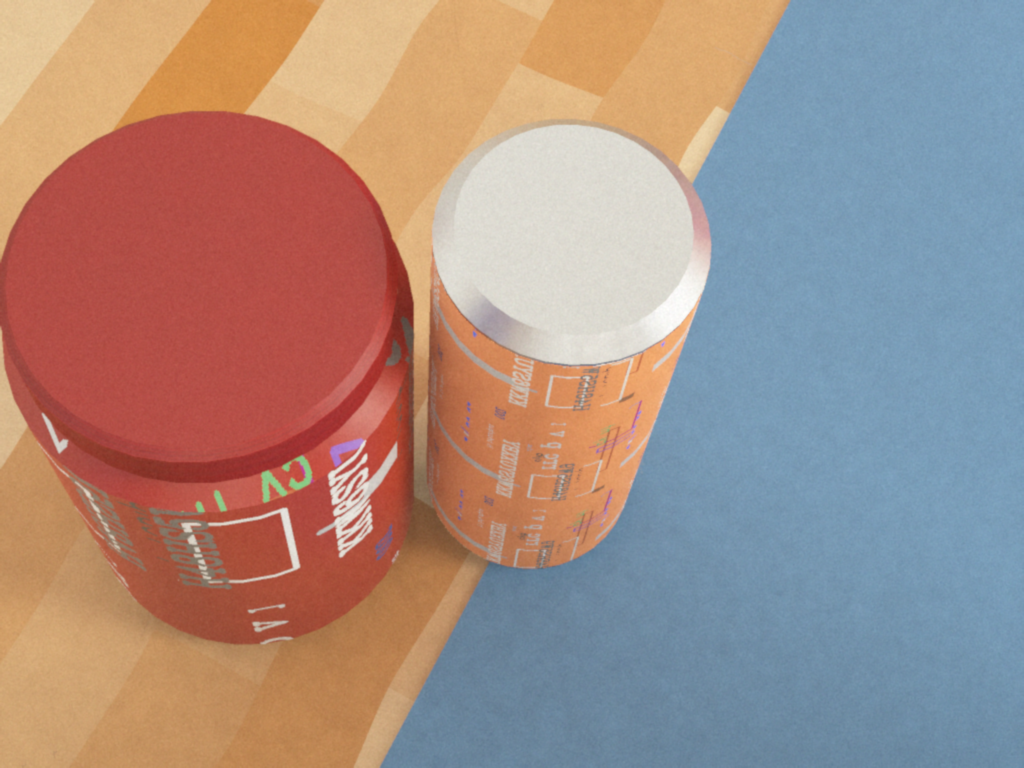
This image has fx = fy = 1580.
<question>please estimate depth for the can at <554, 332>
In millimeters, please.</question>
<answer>286</answer>
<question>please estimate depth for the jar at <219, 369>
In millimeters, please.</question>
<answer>290</answer>
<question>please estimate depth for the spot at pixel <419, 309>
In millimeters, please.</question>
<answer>437</answer>
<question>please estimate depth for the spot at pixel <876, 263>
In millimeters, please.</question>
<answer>450</answer>
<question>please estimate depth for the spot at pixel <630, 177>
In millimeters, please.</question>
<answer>300</answer>
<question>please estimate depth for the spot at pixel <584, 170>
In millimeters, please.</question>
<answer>300</answer>
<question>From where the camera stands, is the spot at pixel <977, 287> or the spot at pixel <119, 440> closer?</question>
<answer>spot at pixel <119, 440></answer>
